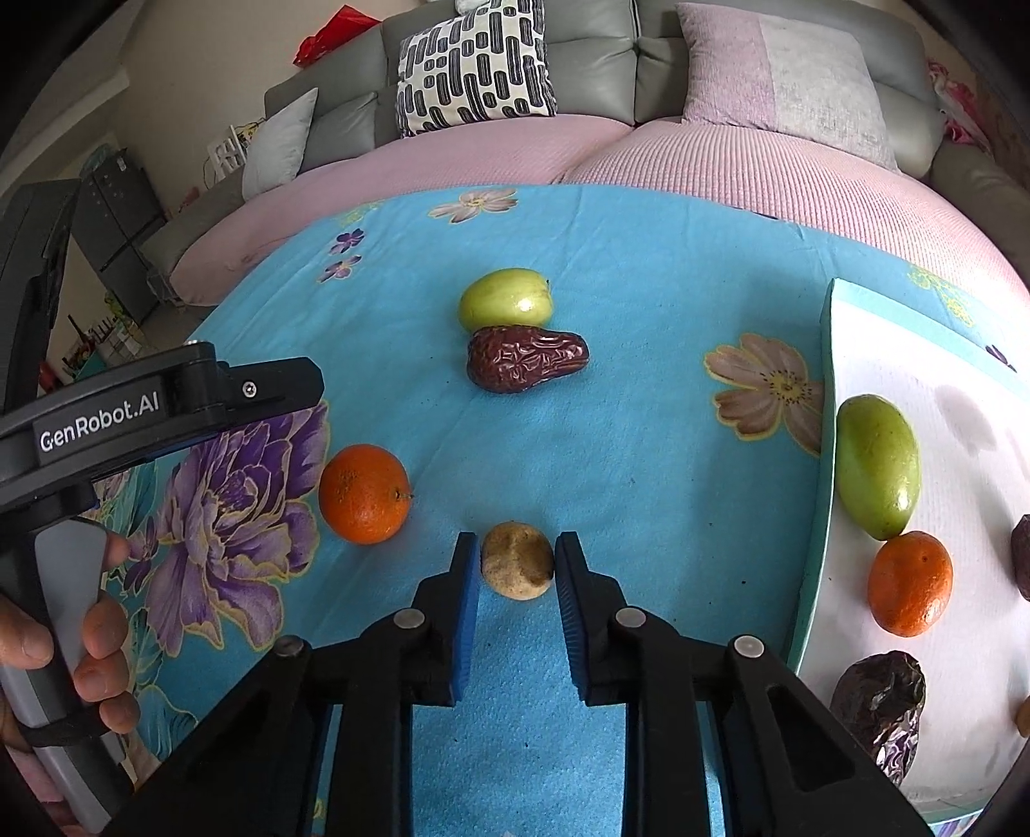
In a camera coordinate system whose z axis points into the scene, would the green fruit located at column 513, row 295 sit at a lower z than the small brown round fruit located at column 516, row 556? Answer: no
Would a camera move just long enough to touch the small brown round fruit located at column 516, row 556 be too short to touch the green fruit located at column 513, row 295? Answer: yes
